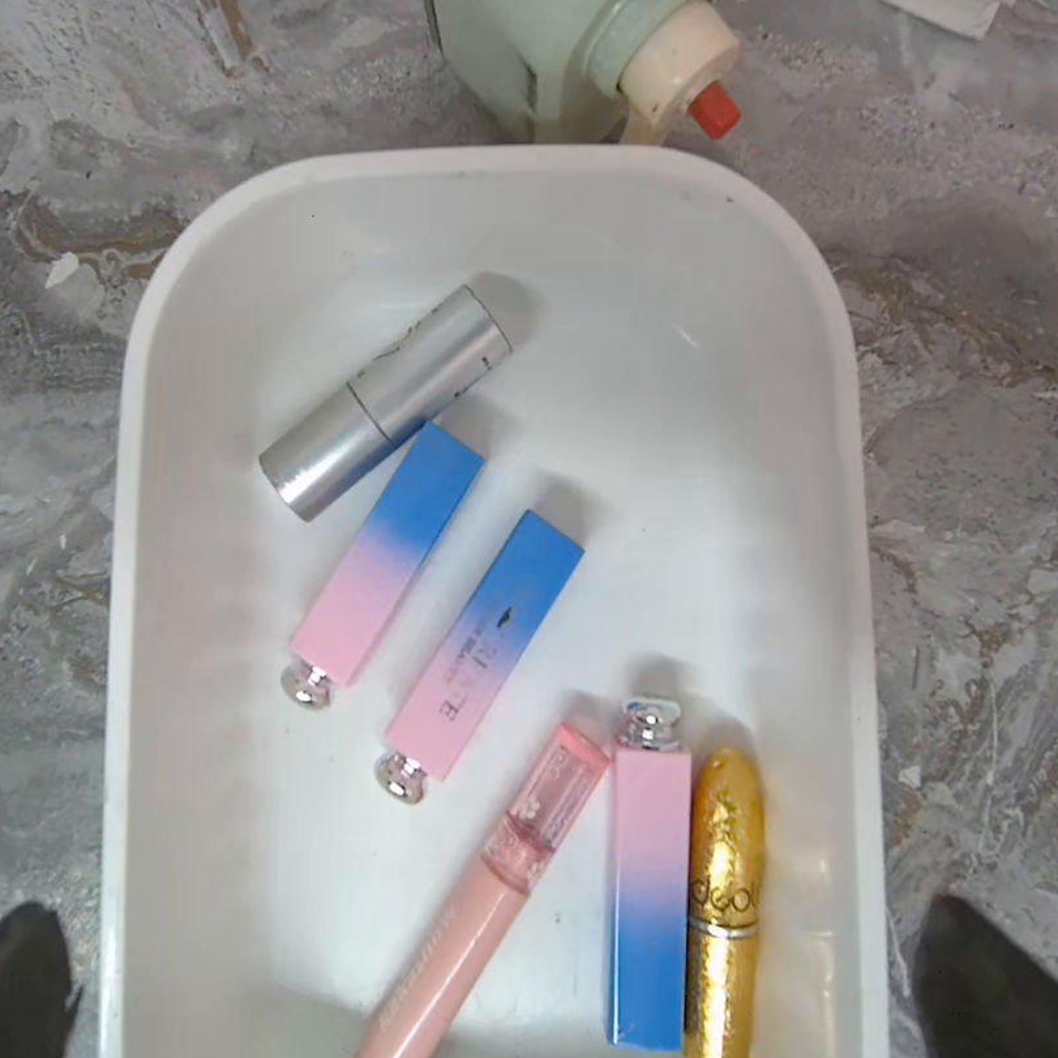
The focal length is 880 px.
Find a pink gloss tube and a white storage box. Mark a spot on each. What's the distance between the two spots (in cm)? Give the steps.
Pink gloss tube: at (498, 879), depth ≈ 23.7 cm
White storage box: at (664, 412), depth ≈ 25.9 cm
Difference across the image ≈ 12.8 cm
Depth difference = 25.9 − 23.7 = 2.2 cm
Distance = √(difference across the image² + depth difference²) = √(12.8² + 2.2²) = 13.0 cm
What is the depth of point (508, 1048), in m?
0.245
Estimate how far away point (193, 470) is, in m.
0.227
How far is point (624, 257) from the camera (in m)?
0.235
